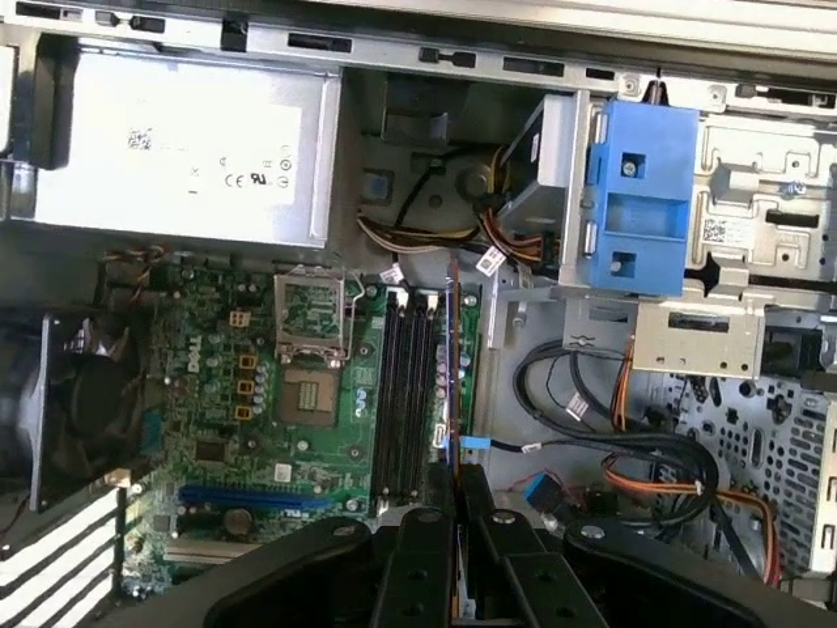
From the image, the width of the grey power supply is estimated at 3.0 in.
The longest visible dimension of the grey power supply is 4.6 in.
